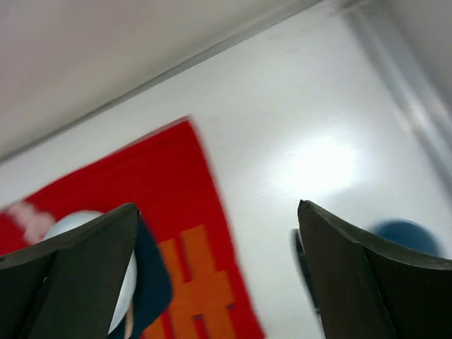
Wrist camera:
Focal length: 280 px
Operator: Estimate the left/right move needed to align the gripper with the blue cup at (x=406, y=236). Measure in meters.
Robot: right: 0.188
